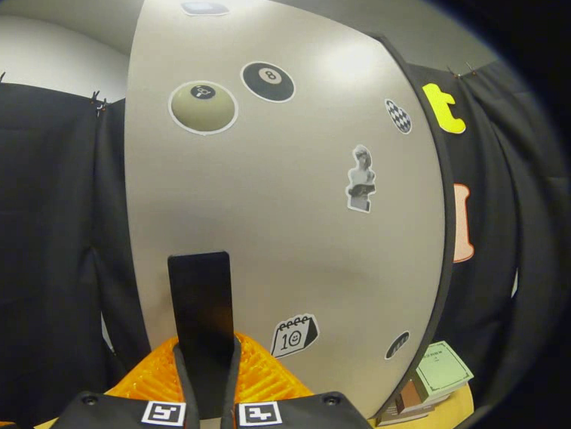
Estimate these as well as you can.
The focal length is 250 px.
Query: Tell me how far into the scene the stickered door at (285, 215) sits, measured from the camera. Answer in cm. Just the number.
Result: 16.5
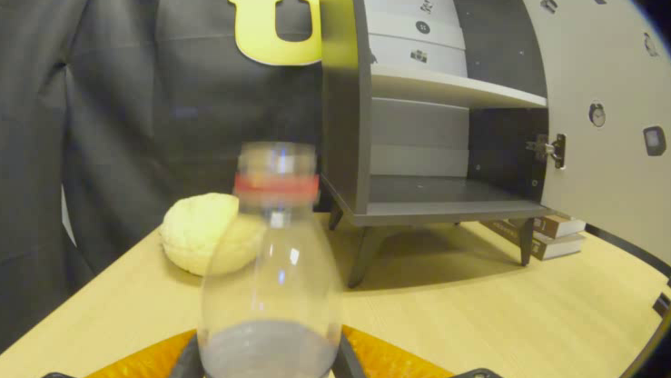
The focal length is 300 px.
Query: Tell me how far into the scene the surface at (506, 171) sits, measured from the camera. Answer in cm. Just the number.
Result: 50.7
